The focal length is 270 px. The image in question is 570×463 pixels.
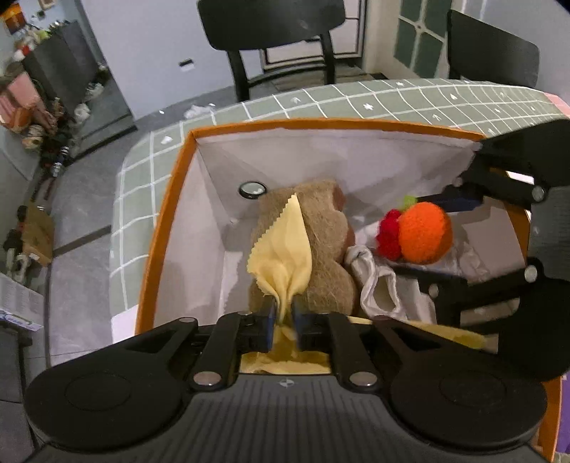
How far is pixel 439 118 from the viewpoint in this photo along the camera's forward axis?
1.104ft

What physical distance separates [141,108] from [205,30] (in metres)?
1.30

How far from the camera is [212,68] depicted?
142.8 cm

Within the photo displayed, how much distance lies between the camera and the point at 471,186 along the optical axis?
0.13 metres

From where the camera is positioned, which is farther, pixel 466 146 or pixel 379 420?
pixel 466 146

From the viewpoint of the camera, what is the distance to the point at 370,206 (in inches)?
9.10

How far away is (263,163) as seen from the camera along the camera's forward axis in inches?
7.83

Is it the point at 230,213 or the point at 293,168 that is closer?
the point at 293,168

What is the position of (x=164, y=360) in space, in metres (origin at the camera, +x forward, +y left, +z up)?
(0.062, 0.034, -0.034)

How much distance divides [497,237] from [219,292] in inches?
8.87

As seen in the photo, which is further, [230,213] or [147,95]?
[147,95]

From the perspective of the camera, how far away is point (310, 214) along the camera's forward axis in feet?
0.60

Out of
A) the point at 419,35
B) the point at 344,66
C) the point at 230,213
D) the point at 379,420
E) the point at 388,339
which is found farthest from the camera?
the point at 344,66

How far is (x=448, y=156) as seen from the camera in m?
0.17

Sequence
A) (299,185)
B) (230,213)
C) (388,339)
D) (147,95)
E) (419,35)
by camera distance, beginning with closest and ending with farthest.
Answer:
(388,339)
(299,185)
(230,213)
(419,35)
(147,95)

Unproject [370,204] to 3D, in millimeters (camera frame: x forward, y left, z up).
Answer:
(229, -74, 30)

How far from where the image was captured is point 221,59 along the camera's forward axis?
4.548ft

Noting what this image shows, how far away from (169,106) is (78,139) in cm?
97.2

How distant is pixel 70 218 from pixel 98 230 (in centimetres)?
35.4

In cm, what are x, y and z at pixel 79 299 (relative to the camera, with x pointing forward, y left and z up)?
(101.2, 105.2, -31.4)

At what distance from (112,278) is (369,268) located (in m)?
0.27

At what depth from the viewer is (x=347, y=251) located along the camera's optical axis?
6.79 inches

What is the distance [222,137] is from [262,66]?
1.75m
